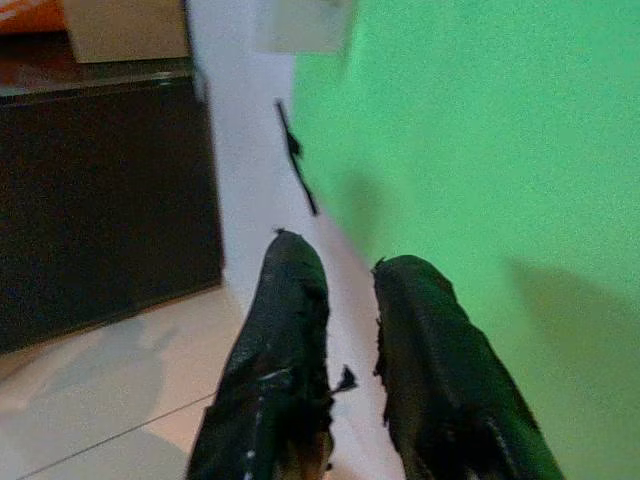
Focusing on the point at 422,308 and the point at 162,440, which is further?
the point at 162,440

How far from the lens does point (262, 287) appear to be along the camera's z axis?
0.259 ft

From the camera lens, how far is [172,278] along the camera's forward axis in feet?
2.96

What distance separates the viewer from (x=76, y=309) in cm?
85.2

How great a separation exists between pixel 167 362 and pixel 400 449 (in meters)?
0.90

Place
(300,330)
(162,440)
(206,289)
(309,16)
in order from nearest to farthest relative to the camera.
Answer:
(300,330)
(309,16)
(162,440)
(206,289)

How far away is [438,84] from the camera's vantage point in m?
0.21

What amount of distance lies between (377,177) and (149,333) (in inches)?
31.23

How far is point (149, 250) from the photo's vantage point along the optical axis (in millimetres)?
832

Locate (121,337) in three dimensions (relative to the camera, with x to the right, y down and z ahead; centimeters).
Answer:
(-44.4, 22.8, 90.3)

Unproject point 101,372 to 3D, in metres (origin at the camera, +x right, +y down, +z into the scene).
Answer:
(-0.463, 0.291, 0.856)

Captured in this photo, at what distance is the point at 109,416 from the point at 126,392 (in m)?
0.05

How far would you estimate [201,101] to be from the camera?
2.238 ft

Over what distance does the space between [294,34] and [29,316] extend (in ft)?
2.78

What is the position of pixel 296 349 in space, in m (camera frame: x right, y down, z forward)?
(-0.004, 0.017, 0.062)

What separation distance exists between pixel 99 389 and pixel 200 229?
0.39 meters

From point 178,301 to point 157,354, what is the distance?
0.13 meters

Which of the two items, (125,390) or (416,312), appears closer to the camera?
(416,312)

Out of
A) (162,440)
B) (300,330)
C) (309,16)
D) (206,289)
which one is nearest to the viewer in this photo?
(300,330)

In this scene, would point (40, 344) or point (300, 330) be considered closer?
point (300, 330)

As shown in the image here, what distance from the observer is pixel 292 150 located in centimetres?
42.3

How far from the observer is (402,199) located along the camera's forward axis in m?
0.27

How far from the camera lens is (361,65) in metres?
0.27
